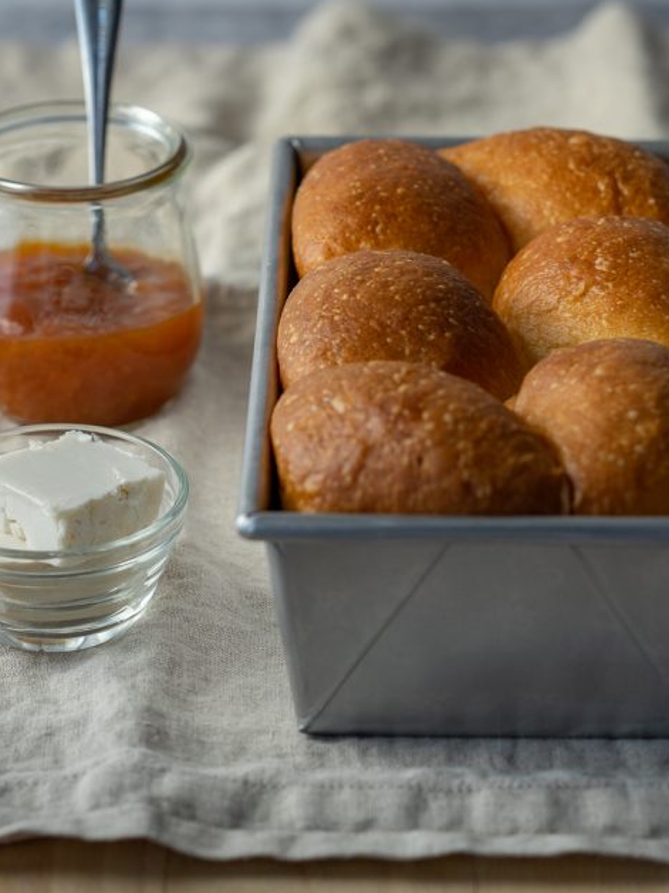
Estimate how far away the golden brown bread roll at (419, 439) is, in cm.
74.7
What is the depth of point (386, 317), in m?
0.80
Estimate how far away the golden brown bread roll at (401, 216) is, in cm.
85.9
